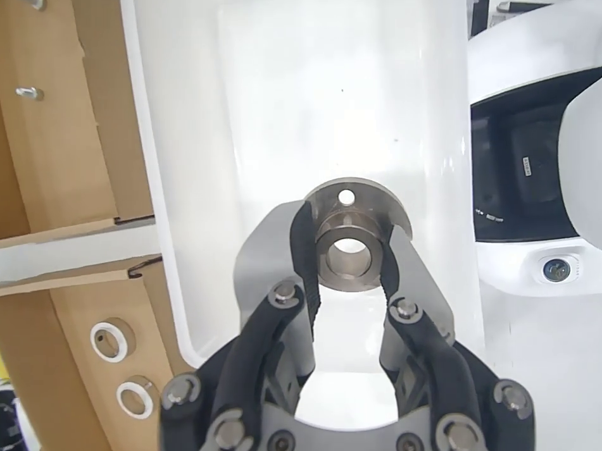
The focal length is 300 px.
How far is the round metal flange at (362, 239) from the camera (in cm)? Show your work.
Actual size ~ 5.1 cm
Endpoints: (352, 178), (370, 288)
Size in the image = sqrt((370 - 352)**2 + (288 - 178)**2) = 111 px
Depth = focal length * actual size / size in the image = 300 * 5.1 / 111 = 13.8 cm
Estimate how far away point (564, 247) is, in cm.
58.0
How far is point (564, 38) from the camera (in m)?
0.53
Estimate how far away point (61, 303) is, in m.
0.34
